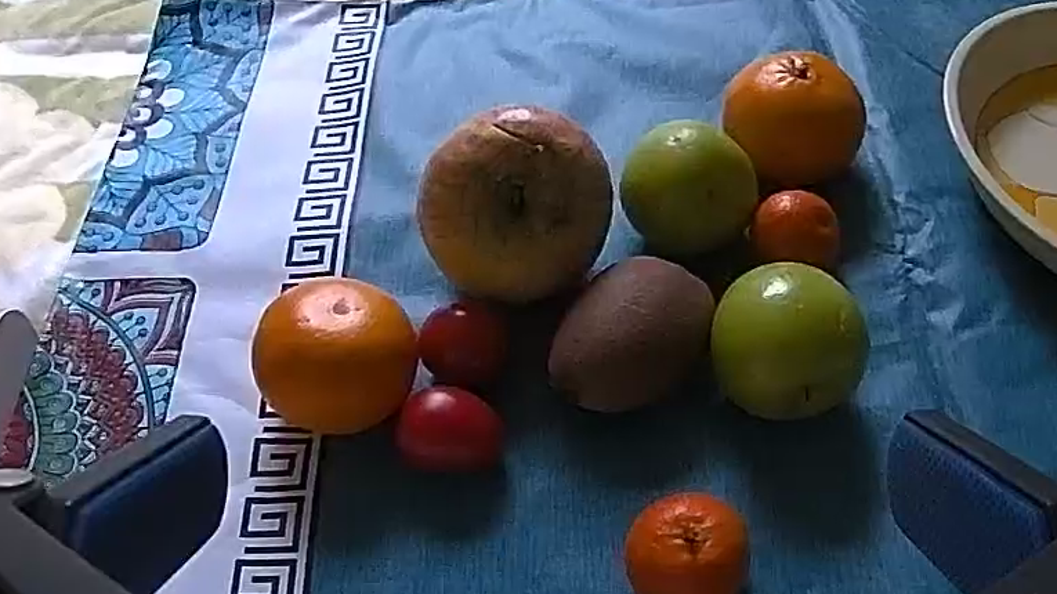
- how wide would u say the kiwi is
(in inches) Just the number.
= 1.8
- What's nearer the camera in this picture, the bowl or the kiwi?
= kiwi
